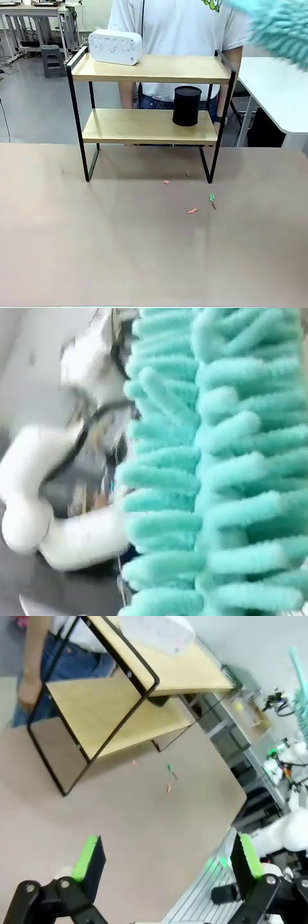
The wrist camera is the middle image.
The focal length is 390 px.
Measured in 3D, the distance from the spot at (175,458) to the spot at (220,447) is 0.7 inches.
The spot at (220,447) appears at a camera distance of 4.2 inches.
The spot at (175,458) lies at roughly 4.7 inches from the camera.
